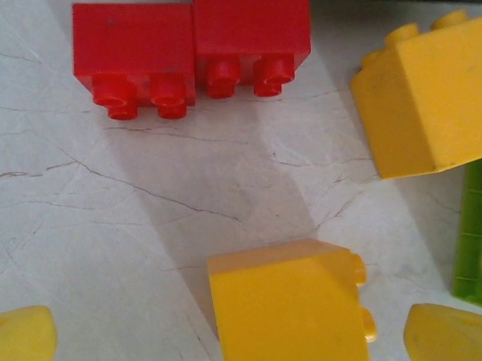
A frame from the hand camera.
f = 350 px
If you removed whichever of the red lego at (134,50) or the yellow lego at (294,324) is further left in the image, which would remain?
Answer: The yellow lego
In a horizontally flipped copy of this image, which side of the yellow lego at (294,324) would the red lego at (134,50) be on, left or right?
Answer: Right
